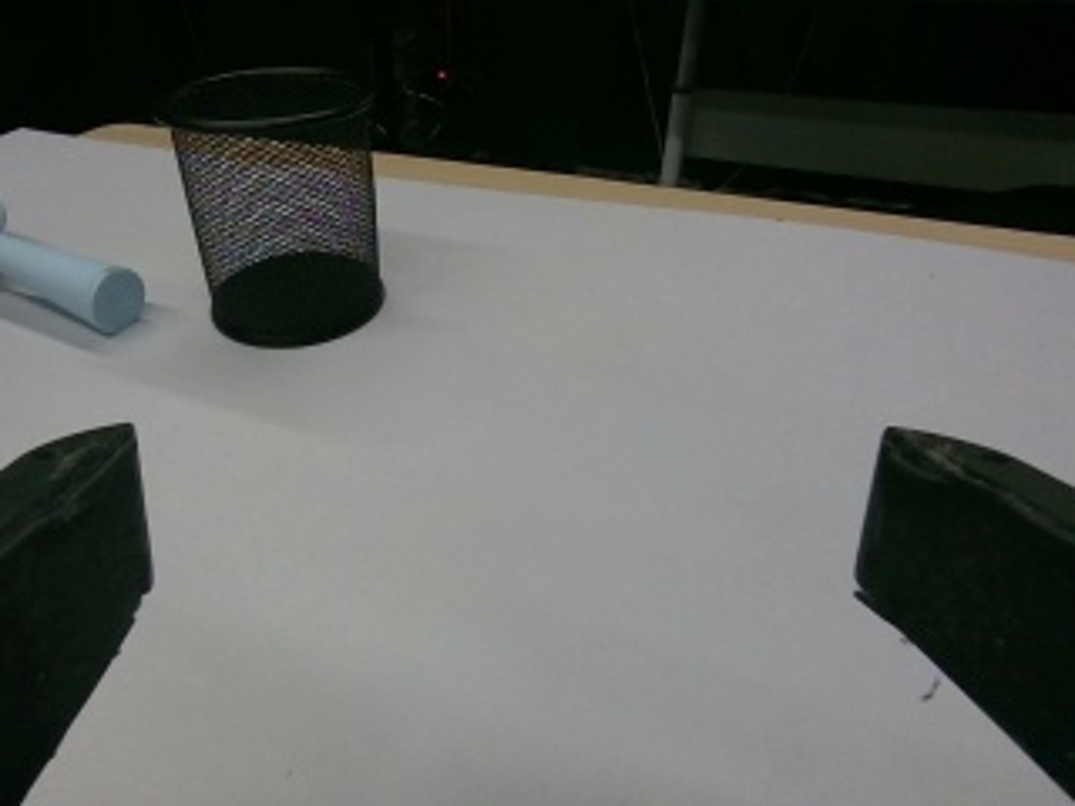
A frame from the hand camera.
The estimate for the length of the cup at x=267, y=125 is 13 cm.
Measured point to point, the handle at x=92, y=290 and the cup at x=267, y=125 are 12 cm apart.
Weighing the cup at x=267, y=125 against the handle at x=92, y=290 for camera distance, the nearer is the cup.
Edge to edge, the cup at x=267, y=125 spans 8 cm.
